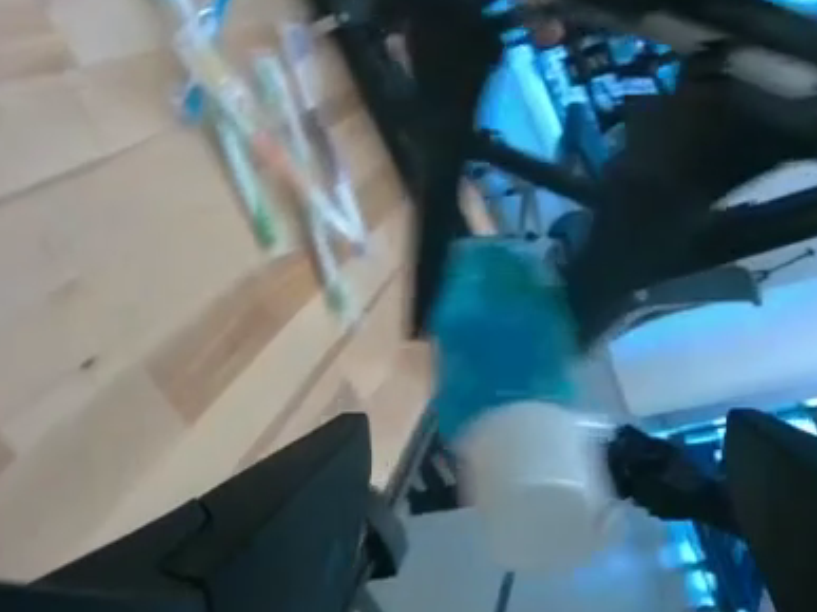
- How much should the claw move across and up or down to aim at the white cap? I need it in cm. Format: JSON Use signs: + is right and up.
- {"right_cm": -0.4, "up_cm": -0.5}
